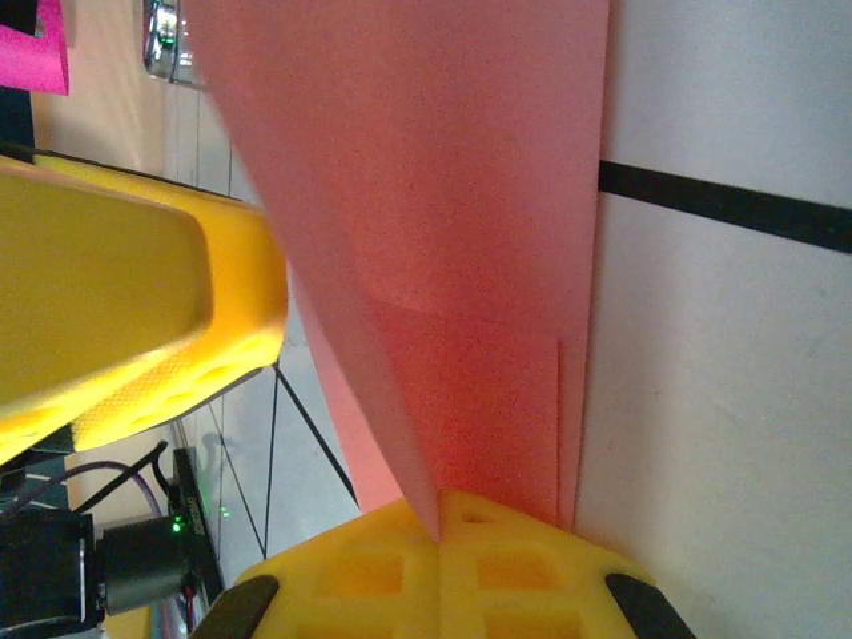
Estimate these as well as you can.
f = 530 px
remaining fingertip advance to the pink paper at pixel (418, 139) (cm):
2
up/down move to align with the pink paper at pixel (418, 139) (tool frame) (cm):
up: 6
